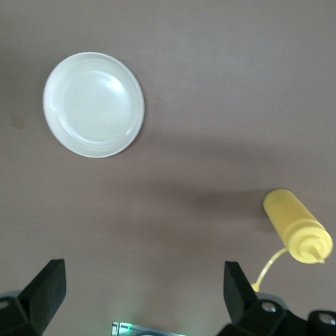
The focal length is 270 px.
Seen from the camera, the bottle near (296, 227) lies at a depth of 40 centimeters.
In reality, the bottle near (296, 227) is 6 centimeters wide.
